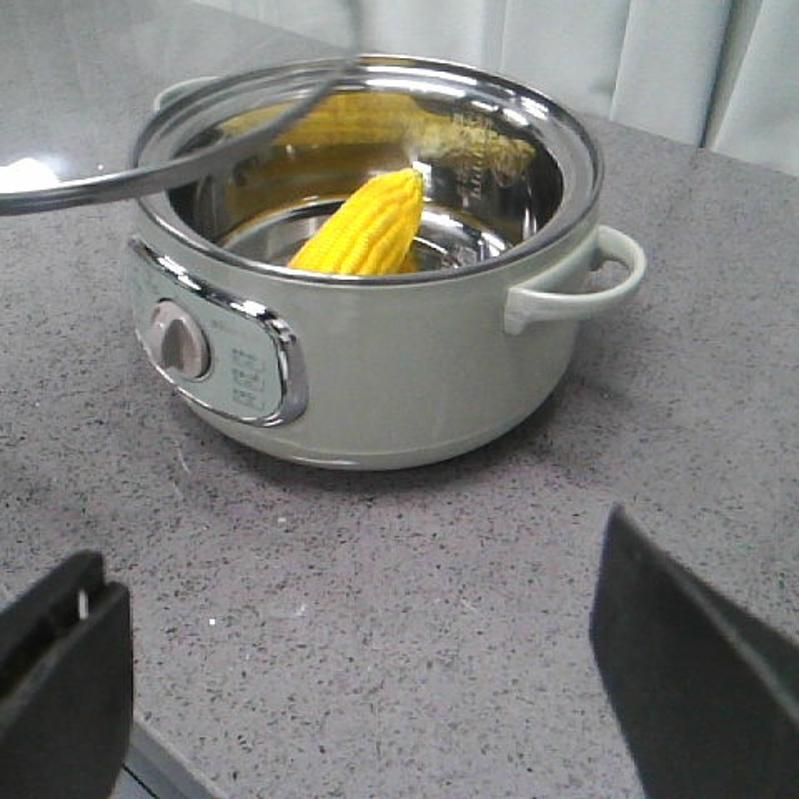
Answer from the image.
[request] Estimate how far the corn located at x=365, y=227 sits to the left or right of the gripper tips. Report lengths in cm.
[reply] Right 0.7 cm
